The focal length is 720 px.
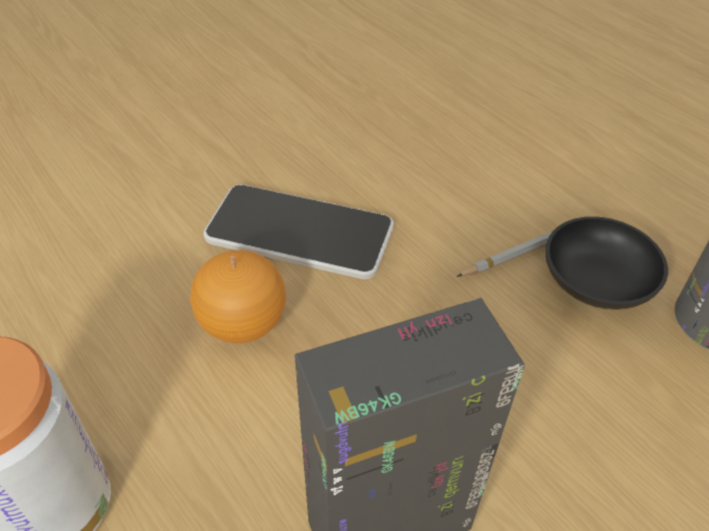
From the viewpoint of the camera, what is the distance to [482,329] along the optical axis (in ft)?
1.038

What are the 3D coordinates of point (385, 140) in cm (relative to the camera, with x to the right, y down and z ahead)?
(3.0, -11.9, 68.7)

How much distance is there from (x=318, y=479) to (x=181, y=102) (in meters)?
0.489

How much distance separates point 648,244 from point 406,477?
326 mm

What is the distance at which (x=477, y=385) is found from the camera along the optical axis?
302 millimetres

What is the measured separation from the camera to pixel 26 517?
0.374 meters

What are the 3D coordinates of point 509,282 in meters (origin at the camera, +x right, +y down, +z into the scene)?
(0.122, 0.014, 0.567)

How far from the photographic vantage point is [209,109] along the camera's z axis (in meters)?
0.717

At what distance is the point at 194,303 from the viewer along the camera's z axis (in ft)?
1.624

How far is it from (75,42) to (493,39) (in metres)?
0.463

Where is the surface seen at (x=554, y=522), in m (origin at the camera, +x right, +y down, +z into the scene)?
(0.121, 0.156, 0.437)

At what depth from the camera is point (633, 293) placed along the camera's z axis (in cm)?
55.4

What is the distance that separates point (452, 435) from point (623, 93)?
543mm

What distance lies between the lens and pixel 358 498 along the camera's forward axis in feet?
1.114

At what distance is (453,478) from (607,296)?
0.252 m

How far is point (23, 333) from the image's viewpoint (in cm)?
52.8

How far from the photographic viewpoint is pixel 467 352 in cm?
30.8
